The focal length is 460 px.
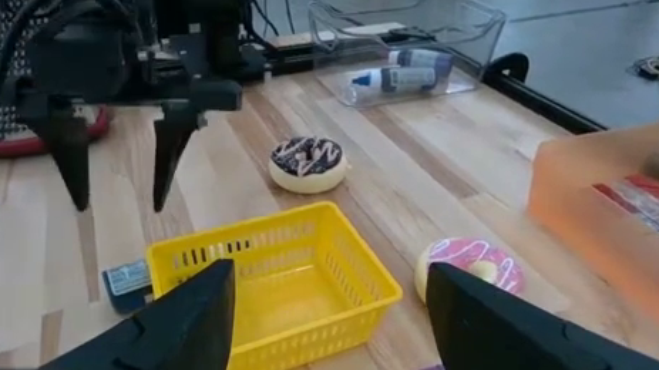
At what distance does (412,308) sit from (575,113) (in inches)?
16.50

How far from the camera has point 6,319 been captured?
335 mm

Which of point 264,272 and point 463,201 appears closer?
point 264,272

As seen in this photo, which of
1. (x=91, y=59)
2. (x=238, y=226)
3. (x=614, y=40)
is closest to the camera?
(x=91, y=59)

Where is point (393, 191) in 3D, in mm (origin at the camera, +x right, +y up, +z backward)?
(67, -7, -503)

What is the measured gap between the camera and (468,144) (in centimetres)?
59.2

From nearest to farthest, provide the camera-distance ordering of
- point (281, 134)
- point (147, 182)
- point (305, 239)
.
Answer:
point (305, 239)
point (147, 182)
point (281, 134)

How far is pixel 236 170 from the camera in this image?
0.523 metres

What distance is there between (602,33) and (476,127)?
409.5cm

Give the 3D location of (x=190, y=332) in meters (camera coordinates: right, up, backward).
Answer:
(-0.022, -0.023, -0.070)

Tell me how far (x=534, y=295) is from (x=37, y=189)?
500mm

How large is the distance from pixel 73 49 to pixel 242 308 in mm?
219

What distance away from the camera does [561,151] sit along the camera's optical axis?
18.47 inches

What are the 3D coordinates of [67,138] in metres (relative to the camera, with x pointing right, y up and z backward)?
(-0.188, 0.033, -0.316)

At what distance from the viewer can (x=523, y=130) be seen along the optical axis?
629mm

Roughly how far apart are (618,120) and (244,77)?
2.680 metres

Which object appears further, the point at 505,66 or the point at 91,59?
the point at 505,66

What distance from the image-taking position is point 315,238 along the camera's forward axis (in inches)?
15.42

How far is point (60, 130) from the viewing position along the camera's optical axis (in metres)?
0.310

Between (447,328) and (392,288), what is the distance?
221 mm

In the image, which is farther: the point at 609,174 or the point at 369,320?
the point at 609,174

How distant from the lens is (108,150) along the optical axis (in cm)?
54.7

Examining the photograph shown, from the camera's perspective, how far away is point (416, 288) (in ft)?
1.248
